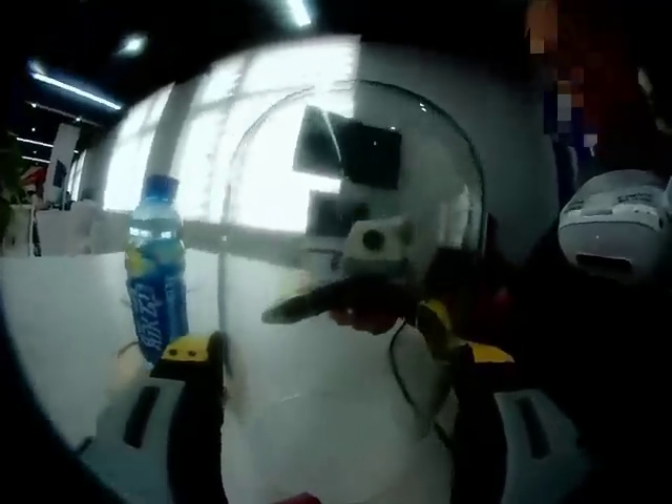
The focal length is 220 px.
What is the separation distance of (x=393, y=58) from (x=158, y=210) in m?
2.013

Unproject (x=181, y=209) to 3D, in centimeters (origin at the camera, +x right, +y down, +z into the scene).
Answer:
(-146.6, -30.1, 163.2)

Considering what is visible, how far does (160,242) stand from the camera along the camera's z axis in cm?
14.7

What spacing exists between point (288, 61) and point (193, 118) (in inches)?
44.05

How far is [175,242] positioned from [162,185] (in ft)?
0.183

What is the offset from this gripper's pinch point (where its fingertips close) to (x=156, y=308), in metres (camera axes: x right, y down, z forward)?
(-0.165, 0.009, 0.019)

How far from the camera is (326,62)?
1.466m

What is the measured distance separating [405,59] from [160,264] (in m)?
2.054

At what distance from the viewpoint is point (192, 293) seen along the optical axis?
456 mm

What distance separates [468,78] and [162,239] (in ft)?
6.788

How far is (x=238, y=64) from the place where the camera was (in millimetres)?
1603

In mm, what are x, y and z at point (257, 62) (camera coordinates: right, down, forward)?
(-843, -1813, 1570)

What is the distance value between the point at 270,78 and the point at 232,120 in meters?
0.523

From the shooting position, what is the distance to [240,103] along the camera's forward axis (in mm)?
1578

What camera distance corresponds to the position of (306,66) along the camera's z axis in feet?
4.904

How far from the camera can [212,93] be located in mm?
1636

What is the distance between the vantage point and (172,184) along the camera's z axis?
16.3 centimetres

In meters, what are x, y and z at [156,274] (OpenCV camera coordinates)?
(-0.163, 0.028, 0.144)

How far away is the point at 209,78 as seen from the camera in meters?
1.652
